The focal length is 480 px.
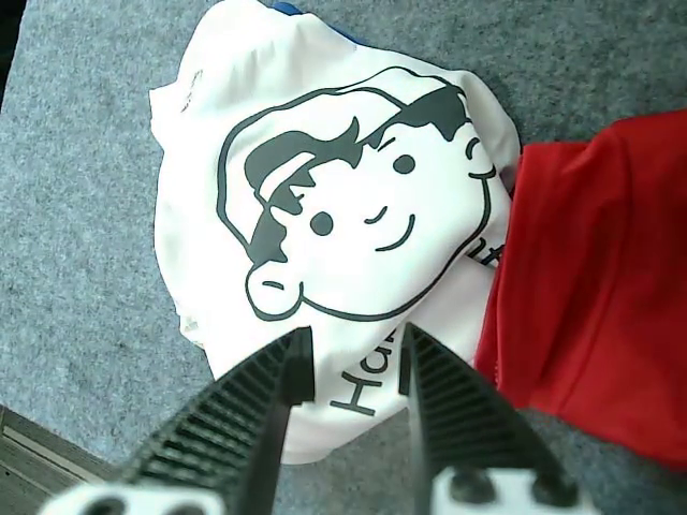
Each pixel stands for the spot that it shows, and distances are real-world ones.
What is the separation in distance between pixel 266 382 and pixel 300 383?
0.051 feet

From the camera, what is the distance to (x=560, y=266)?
0.671ft

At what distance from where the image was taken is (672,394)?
0.198 m

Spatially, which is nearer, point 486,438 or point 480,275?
point 486,438

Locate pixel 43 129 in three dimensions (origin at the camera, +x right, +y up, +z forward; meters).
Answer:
(-0.213, 0.092, 0.347)

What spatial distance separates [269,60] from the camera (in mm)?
247

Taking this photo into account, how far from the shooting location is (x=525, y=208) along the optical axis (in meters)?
0.199

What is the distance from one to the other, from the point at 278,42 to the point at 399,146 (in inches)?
3.67

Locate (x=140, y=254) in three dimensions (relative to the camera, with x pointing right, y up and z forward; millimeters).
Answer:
(-131, 3, 316)

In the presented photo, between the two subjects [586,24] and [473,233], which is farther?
[586,24]

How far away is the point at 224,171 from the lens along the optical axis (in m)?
0.234

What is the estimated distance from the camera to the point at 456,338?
0.658ft

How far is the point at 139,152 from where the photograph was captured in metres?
0.318

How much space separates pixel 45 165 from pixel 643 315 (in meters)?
0.376

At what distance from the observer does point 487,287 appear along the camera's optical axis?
0.208 m

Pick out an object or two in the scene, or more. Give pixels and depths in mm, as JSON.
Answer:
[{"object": "white shirt", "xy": [323, 215], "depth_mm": 207}]

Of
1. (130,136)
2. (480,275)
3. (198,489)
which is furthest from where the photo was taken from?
(130,136)
